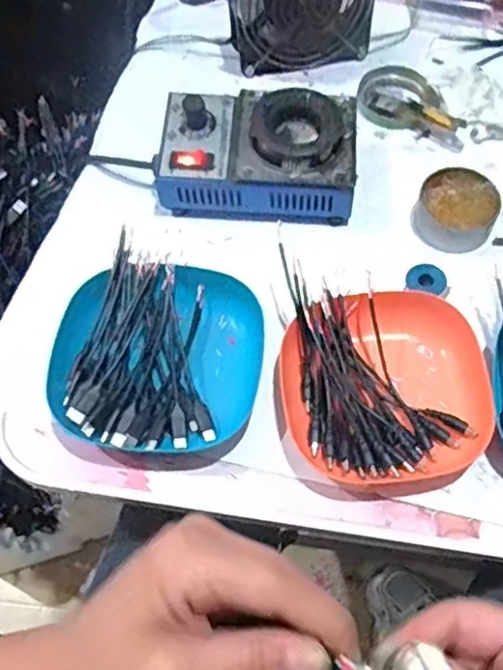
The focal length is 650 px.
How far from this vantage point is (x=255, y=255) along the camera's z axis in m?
0.515

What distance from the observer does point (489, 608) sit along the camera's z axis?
0.239 metres

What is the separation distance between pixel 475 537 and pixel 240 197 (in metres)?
0.303

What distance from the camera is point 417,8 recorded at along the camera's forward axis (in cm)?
64.9

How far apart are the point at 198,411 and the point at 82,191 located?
8.91 inches

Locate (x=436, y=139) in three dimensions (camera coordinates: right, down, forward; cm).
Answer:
(16.3, -16.5, 57.3)

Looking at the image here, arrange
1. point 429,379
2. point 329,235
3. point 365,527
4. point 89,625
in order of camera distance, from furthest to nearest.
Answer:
point 329,235 > point 429,379 > point 365,527 > point 89,625

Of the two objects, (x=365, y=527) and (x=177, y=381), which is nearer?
(x=365, y=527)

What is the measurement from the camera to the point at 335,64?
62.1 cm

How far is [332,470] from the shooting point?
1.366 ft

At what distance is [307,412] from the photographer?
442 mm

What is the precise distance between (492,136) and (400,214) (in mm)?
113

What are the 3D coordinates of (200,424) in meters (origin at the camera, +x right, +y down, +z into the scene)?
(-0.032, 0.063, 0.439)

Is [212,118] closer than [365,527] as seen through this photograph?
No

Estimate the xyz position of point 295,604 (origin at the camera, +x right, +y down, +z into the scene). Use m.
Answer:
(0.016, 0.101, 0.229)

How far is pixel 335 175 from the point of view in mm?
506

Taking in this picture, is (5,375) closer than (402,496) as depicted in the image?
No

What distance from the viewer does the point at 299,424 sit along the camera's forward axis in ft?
1.427

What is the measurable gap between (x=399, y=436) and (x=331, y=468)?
0.051 metres

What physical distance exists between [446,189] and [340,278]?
0.130 meters

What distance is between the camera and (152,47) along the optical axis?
24.70 inches

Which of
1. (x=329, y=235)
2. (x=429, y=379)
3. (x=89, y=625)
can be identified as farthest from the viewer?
(x=329, y=235)

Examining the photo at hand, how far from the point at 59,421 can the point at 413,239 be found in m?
0.302
